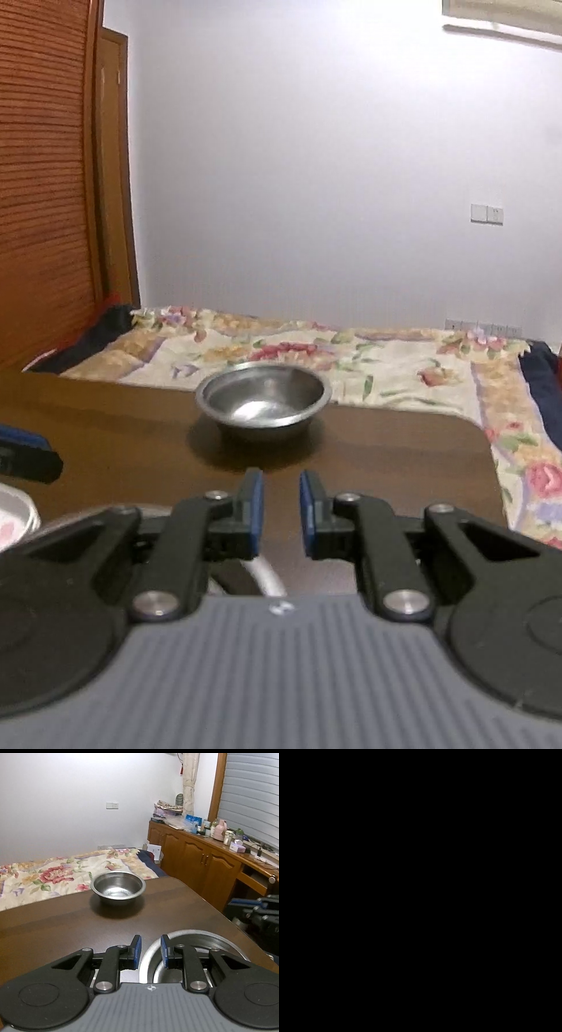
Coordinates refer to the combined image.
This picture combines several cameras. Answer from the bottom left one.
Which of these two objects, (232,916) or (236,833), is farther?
(236,833)

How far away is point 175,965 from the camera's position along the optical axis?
9.7 centimetres

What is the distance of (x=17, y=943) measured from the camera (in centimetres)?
24.0

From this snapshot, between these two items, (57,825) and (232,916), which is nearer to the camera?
(232,916)

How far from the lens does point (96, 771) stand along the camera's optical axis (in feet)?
5.088

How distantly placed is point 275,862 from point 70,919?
1682 millimetres

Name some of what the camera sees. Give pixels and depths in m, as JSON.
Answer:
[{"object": "steel bowl", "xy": [118, 887], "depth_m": 0.430}, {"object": "steel plate", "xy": [204, 938], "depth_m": 0.222}]

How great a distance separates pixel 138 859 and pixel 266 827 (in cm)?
137.7

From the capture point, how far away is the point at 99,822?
1956 mm

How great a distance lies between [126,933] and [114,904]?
0.283 feet

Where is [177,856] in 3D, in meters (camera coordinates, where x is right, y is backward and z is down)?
(0.447, -1.829, -0.428)

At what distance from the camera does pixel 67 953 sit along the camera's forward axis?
24.7 centimetres

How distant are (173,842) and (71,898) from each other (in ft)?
5.580

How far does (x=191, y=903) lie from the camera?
0.419 m

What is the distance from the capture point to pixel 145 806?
2.097 meters

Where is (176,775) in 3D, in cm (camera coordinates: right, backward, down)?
(52.1, -196.9, -183.8)

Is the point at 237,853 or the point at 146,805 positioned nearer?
the point at 237,853

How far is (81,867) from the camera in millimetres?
1191
